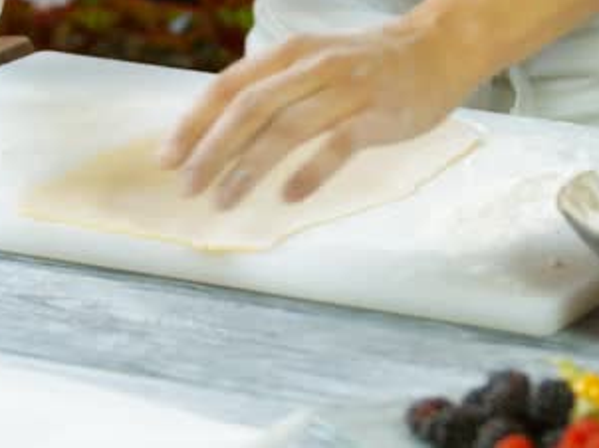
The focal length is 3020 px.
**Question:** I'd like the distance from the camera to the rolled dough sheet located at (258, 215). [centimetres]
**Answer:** The depth is 174.7cm.

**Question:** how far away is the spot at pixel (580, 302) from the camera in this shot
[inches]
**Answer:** Close to 64.1in.

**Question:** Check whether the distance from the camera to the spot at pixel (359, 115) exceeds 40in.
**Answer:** yes

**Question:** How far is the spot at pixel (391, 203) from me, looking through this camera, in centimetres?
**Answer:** 177.6cm from the camera.

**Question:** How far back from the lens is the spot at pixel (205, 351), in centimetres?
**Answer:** Maybe 156.3cm.

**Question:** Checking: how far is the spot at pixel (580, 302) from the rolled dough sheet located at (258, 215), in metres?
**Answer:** About 0.213m, straight-line.

